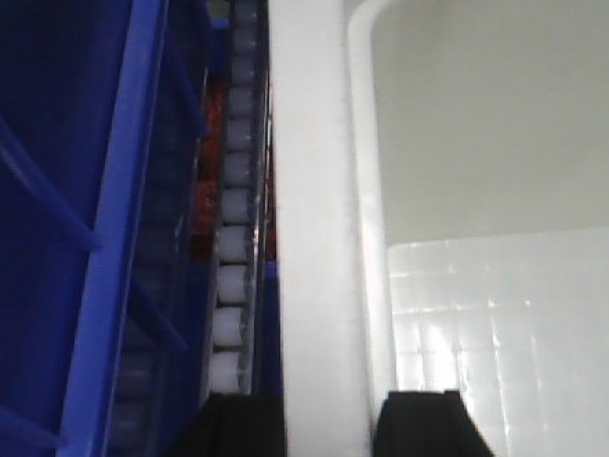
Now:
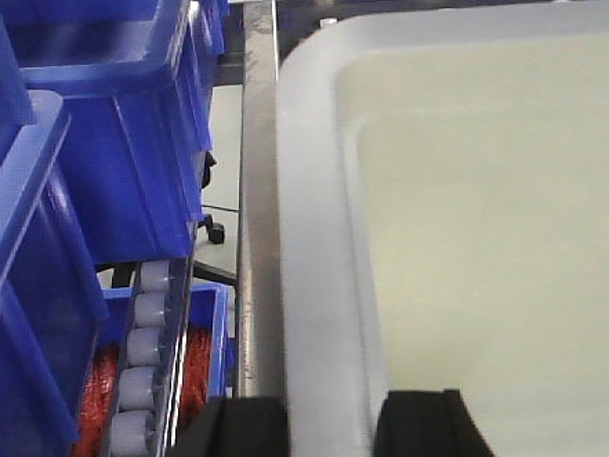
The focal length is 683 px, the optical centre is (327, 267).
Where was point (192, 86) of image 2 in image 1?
out of view
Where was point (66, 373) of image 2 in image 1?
[197, 89]
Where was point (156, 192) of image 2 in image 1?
out of view
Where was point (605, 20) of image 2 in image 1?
out of view
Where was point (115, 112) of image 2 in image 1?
out of view
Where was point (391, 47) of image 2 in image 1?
out of view
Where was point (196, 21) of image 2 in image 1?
out of view
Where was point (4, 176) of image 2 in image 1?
out of view
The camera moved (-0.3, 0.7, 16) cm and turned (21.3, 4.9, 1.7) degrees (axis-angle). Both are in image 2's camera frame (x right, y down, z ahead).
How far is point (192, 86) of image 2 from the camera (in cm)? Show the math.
Match in image 1: out of view, so can't triangulate
Depth ≈ 54.7 cm
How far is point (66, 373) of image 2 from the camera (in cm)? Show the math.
Match in image 1: (197, 89)
Lens distortion: small
Without the rotation = (197, 89) rotated by (-21.3, -4.9, -1.7) degrees = (137, 351)
Shift in x = 137 - 66 = 71 px
Pixels from centre = 137 - 327 = -190 px
Depth = (focal length × move right - pixels from centre × move ahead) / shift = (683 × (-0.3) - (-190) × 16) / 71 = (-204.9 - (-3040)) / 71 = 2835.1 / 71 = 39.9 cm
